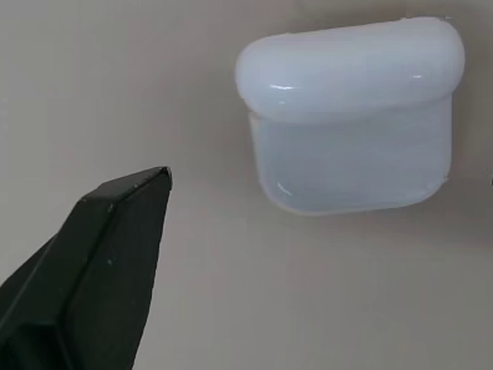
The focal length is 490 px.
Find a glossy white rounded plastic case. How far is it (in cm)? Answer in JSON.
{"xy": [351, 102], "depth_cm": 10.4}
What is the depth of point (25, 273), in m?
0.065
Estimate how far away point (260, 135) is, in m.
0.114
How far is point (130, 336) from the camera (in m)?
0.077
